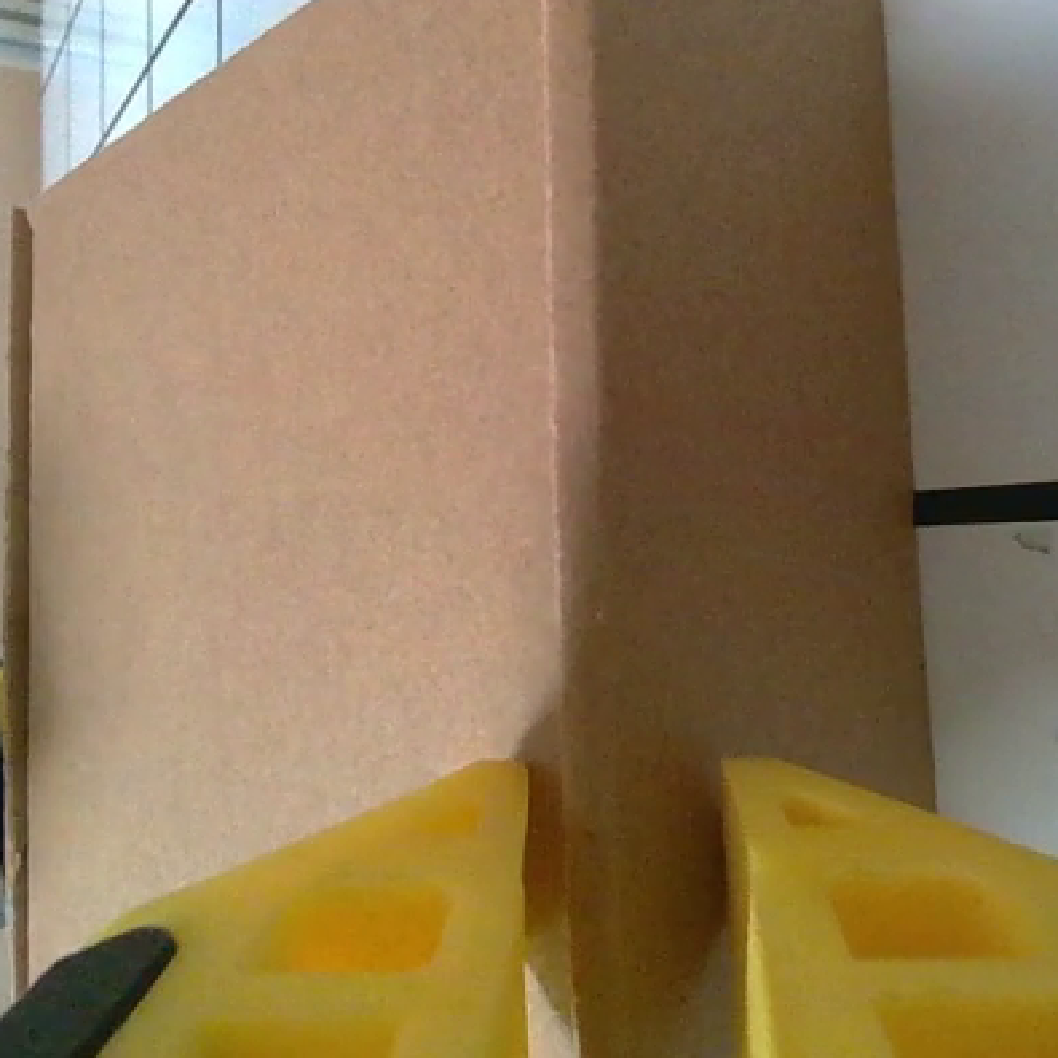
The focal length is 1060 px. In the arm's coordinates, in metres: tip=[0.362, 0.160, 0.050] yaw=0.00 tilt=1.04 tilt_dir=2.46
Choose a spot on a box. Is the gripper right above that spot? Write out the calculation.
Box: at (429, 365)
Spot straight below the gripper: (900, 761)
Offset right in the image ≈ -0.017 m
Offset up in the image ≈ 0.042 m
Image right, in the arm's axes = (cos(yaw), sin(yaw)) = (cos(0.00), sin(0.00)) = (1.000, 0.000)
Image up, in the arm's axes = (-sin(yaw), cos(yaw)) = (0.000, 1.000)
Move = offset right × image right + offset up × image up = -0.017 × (1.000, 0.000) + 0.042 × (0.000, 1.000) = (-0.017, 0.042) m
Goal = tip + move = (0.362, 0.160) + (-0.017, 0.042) = (0.345, 0.202) m
Distance to move = √((-0.017)² + 0.042²) = 0.045 m
Lined up (within 0.02 m)? 0.045 ≥ 0.02, so no
